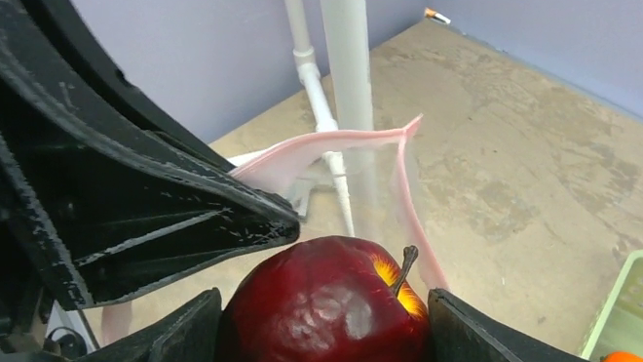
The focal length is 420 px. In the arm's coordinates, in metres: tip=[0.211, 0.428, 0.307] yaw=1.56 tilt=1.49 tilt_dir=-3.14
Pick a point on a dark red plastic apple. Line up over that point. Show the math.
Dark red plastic apple: pixel (324, 355)
Where the gripper would land: (325, 300)
Gap right in the picture ≈ 0.002 m
Gap up in the picture ≈ -0.029 m
Picture right, in the arm's axes = (cos(yaw), sin(yaw)) = (cos(1.56), sin(1.56)) = (0.011, 1.000)
Picture up, in the arm's axes = (-sin(yaw), cos(yaw)) = (-1.000, 0.011)
Move = gap right × picture right + gap up × picture up = 0.002 × (0.011, 1.000) + (-0.029) × (-1.000, 0.011) = (0.029, 0.002) m
Goal = tip + move = (0.211, 0.428) + (0.029, 0.002) = (0.240, 0.430) m
Length of the move = √(0.029² + 0.002²) = 0.029 m
Lined up already (within 0.02 m)? 0.029 ≥ 0.02, so no
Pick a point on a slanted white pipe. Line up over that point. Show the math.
Slanted white pipe: pixel (348, 38)
Where the gripper would land: (325, 300)
Gap right in the picture ≈ 0.012 m
Gap up in the picture ≈ 0.157 m
Picture right, in the arm's axes = (cos(yaw), sin(yaw)) = (cos(1.56), sin(1.56)) = (0.011, 1.000)
Picture up, in the arm's axes = (-sin(yaw), cos(yaw)) = (-1.000, 0.011)
Move = gap right × picture right + gap up × picture up = 0.012 × (0.011, 1.000) + 0.157 × (-1.000, 0.011) = (-0.157, 0.014) m
Goal = tip + move = (0.211, 0.428) + (-0.157, 0.014) = (0.054, 0.442) m
Length of the move = √((-0.157)² + 0.014²) = 0.158 m
Lined up already (within 0.02 m)? 0.158 ≥ 0.02, so no
